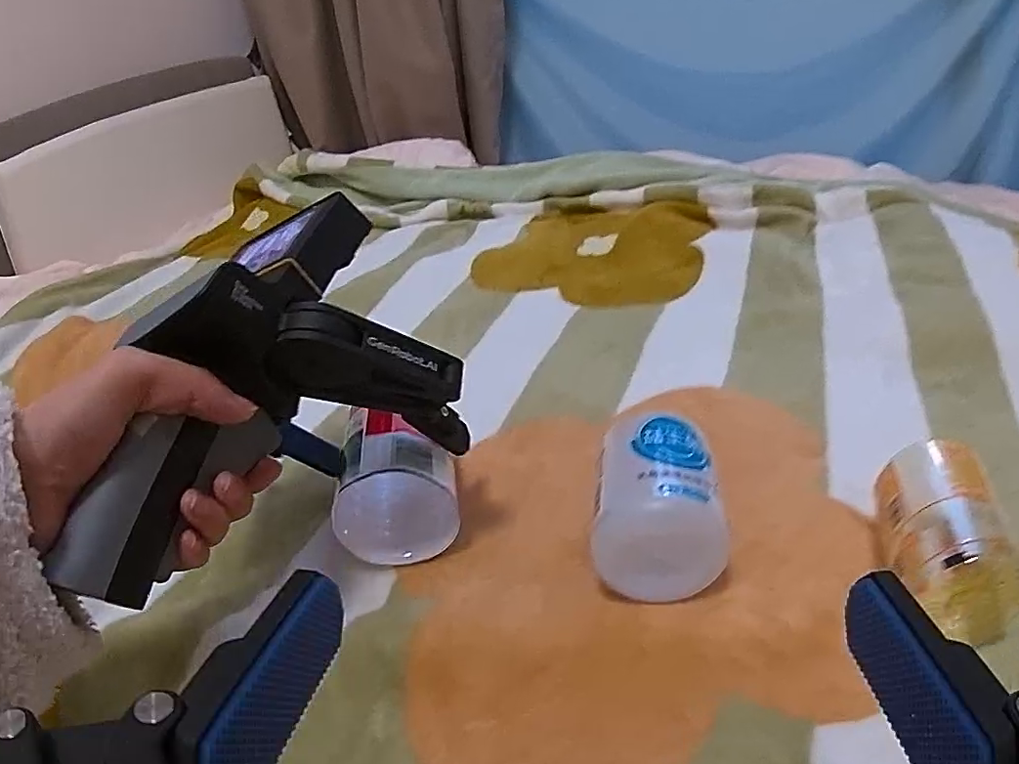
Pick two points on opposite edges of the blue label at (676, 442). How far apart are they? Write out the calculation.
True span ≈ 3.2 cm
Edges: (636, 433), (703, 448)
Apparent span = sqrt((703 - 636)^2 + (448 - 433)^2) = 69 px
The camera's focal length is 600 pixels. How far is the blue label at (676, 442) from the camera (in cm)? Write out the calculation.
Distance from the camera = focal length * true span / apparent span = 600 * 3.2 / 69 = 27.8 cm
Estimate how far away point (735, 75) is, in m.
0.977
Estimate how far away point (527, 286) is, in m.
0.550
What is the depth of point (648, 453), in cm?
26.2
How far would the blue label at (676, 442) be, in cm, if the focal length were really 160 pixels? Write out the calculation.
Distance from the camera = focal length * true span / apparent span = 160 * 3.2 / 69 = 7.4 cm
